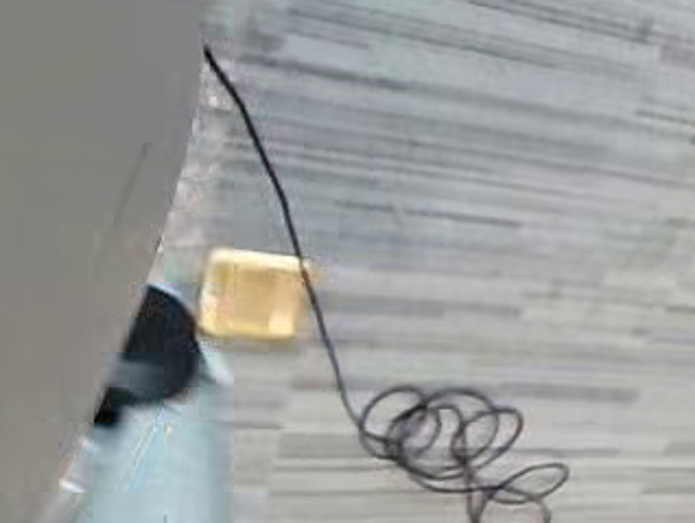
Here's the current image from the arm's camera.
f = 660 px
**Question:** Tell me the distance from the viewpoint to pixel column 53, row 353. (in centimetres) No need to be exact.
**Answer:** 14

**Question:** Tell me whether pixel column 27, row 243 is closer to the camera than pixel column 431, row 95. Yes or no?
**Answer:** yes

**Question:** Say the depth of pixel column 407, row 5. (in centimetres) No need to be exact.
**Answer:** 63

